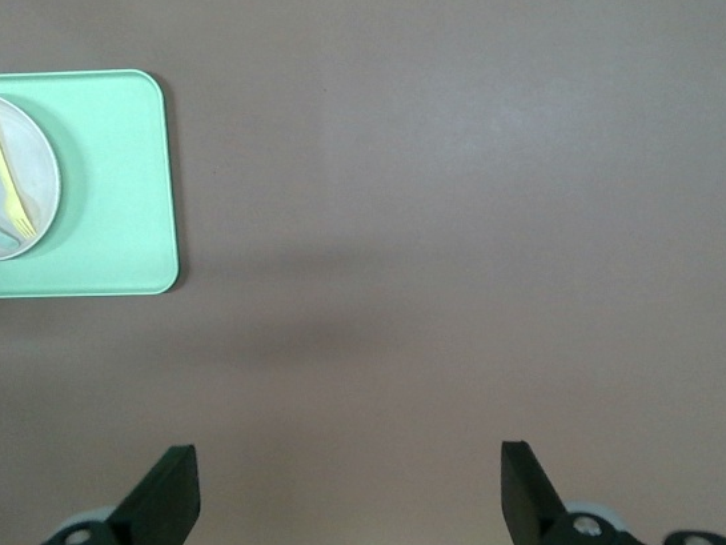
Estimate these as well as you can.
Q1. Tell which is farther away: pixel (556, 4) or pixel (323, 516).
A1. pixel (323, 516)

